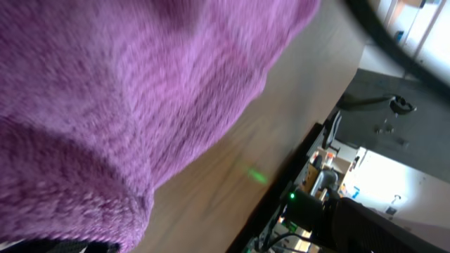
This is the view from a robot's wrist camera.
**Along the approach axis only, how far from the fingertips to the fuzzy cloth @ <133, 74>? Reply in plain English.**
The fingertips would draw level with the fuzzy cloth @ <133, 74> after a forward move of 3.8 centimetres.

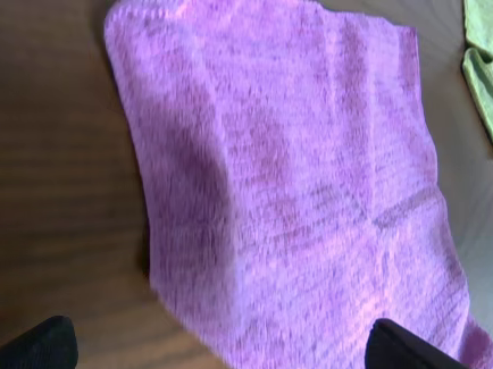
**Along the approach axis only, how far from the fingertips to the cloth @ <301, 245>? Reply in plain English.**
The fingertips would draw level with the cloth @ <301, 245> after a forward move of 8.8 centimetres.

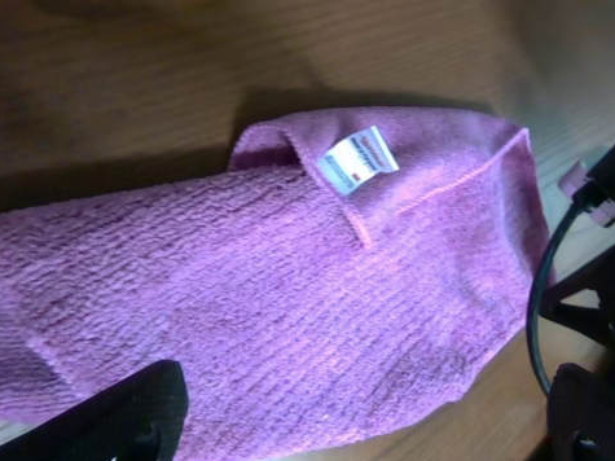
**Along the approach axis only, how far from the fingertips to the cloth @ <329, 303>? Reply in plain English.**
The fingertips would draw level with the cloth @ <329, 303> after a forward move of 9.5 centimetres.

